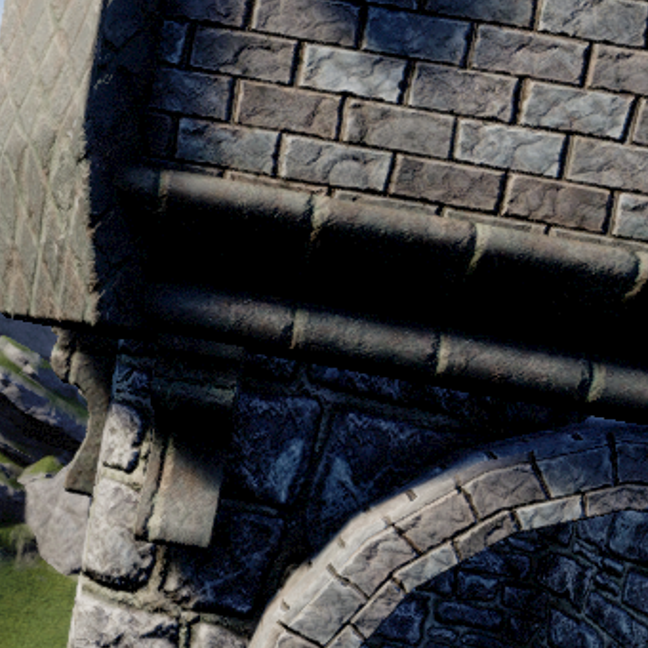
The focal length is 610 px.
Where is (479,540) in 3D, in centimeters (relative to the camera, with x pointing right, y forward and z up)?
(59, 234, -84)

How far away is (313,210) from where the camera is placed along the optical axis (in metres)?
2.11

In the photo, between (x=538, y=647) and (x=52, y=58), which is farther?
(x=538, y=647)

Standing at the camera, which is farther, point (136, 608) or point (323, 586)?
point (136, 608)

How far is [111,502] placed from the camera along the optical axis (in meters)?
2.49

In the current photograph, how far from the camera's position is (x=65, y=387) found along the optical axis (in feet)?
184

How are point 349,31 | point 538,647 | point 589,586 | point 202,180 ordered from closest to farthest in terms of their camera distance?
point 202,180 → point 349,31 → point 589,586 → point 538,647

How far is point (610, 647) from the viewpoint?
5173 millimetres

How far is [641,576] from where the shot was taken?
16.7 feet

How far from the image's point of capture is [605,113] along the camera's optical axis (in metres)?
2.30

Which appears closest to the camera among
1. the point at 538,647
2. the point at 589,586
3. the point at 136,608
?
the point at 136,608

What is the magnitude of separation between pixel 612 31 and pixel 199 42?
1.36 metres

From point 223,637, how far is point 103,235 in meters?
1.74

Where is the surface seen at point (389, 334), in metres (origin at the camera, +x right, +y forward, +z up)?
(0.22, 2.23, -0.05)

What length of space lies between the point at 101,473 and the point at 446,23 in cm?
214

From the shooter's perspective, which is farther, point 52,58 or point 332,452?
point 332,452

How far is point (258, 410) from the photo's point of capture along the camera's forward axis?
2571 millimetres

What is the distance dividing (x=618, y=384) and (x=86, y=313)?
1864mm

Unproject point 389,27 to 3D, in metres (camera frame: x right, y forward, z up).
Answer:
(0.19, 2.26, 0.95)

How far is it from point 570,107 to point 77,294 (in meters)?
1.77

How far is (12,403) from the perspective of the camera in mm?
50764

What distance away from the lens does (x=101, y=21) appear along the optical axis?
6.62ft

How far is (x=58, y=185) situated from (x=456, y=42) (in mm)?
1417
